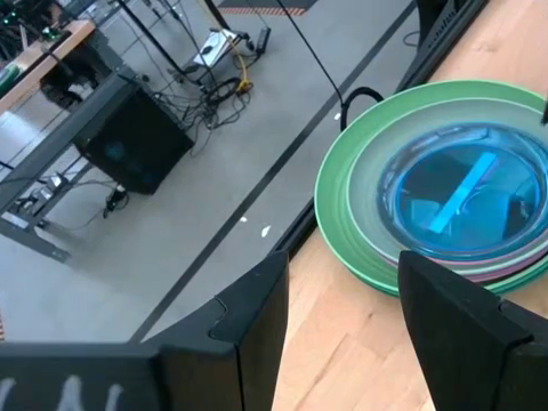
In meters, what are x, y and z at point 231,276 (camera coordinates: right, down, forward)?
(-0.187, 0.318, 1.674)

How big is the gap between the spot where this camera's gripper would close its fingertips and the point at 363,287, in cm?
28.8

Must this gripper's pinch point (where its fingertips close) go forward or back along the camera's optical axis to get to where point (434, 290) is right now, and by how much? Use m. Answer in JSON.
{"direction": "back", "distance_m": 0.029}

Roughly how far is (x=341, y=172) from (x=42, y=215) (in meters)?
2.730

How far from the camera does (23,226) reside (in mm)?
2595

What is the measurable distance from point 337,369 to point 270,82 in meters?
2.375

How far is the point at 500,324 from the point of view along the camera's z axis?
60mm

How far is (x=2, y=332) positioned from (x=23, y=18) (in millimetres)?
1867

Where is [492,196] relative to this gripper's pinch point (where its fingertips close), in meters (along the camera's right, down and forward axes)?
(0.172, -0.028, 0.201)

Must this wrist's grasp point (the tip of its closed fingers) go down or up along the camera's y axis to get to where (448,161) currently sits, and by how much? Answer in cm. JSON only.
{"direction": "up", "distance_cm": 6.3}

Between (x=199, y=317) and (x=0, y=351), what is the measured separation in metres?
0.033

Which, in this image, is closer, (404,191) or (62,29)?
(404,191)

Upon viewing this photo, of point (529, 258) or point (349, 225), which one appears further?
point (349, 225)

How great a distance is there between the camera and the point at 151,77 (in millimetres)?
3051

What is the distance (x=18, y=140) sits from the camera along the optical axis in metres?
2.642

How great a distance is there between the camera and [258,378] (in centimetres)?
7.0

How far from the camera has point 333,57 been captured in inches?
90.18

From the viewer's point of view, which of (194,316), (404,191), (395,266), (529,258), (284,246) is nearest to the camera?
(194,316)

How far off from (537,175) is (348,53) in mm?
2148

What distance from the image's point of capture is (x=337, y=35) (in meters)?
2.405

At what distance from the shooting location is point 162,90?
2885mm

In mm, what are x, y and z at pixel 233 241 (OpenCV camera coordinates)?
(-189, 172, 1801)

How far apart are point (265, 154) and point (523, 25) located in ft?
5.399

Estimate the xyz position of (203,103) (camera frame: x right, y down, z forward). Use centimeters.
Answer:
(-49.0, -72.4, 268.4)

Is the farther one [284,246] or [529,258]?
[284,246]

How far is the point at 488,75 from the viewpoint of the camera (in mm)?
452

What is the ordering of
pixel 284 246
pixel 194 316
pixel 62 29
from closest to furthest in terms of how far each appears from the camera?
pixel 194 316 → pixel 284 246 → pixel 62 29
